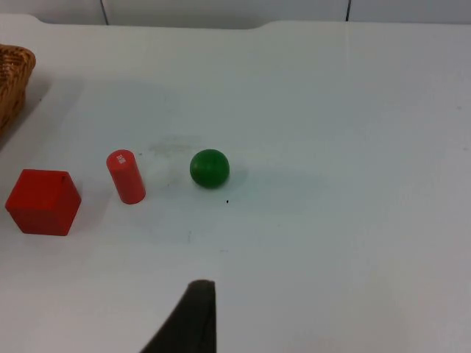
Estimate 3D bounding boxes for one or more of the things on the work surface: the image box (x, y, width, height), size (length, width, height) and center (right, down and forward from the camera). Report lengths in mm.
red cube: [6, 169, 75, 67]; [51, 49, 49]; [-197, 30, 473] mm
red cylinder: [107, 150, 39, 54]; [28, 21, 62]; [-116, 4, 483] mm
green ball: [190, 149, 40, 39]; [42, 31, 37]; [-28, -4, 502] mm

